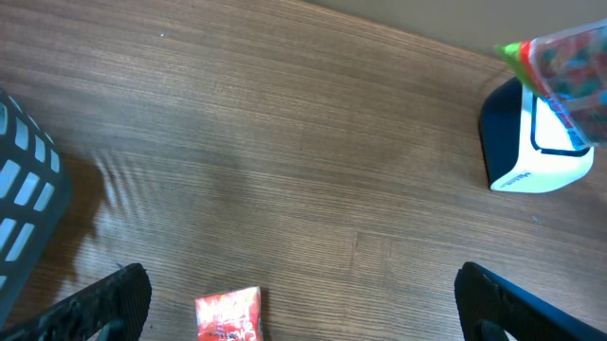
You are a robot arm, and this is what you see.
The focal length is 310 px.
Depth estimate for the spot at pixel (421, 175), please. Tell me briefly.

From the lens, the spot at pixel (421, 175) is about 0.347 m away.

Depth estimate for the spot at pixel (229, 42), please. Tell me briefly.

From the lens, the spot at pixel (229, 42) is about 0.363 m away.

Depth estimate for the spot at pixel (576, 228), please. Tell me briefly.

From the lens, the spot at pixel (576, 228) is about 0.360 m away.

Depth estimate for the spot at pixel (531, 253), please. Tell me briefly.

From the lens, the spot at pixel (531, 253) is about 0.339 m away.

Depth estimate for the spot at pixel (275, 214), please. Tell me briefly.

From the lens, the spot at pixel (275, 214) is about 0.305 m away.

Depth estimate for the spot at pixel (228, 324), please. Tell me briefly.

From the lens, the spot at pixel (228, 324) is about 0.238 m away.

